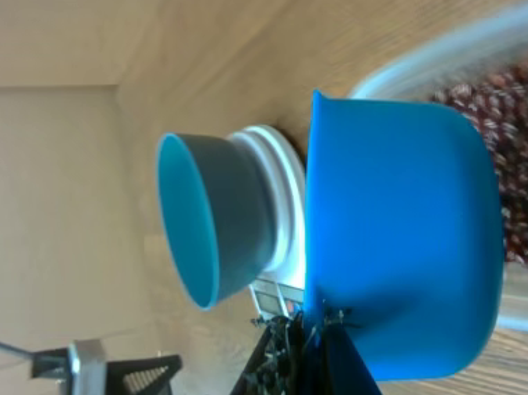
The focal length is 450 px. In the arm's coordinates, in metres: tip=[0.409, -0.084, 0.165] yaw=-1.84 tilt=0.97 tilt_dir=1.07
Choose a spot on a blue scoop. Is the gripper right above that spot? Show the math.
Blue scoop: at (402, 197)
Spot straight below the gripper: (371, 320)
Offset right in the image: about -0.004 m
Offset up in the image: about 0.027 m
Image right, in the arm's axes = (cos(yaw), sin(yaw)) = (cos(-1.84), sin(-1.84)) = (-0.266, -0.964)
Image up, in the arm's axes = (-sin(yaw), cos(yaw)) = (0.964, -0.266)
Move = offset right * image right + offset up * image up = -0.004 * (-0.266, -0.964) + 0.027 * (0.964, -0.266) = (0.027, -0.003) m
Target = tip + move = (0.409, -0.084) + (0.027, -0.003) = (0.436, -0.087) m
Distance to move = sqrt(0.027^2 + (-0.003)^2) = 0.027 m
Lined up (within 0.02 m)? 0.027 >= 0.02, so no
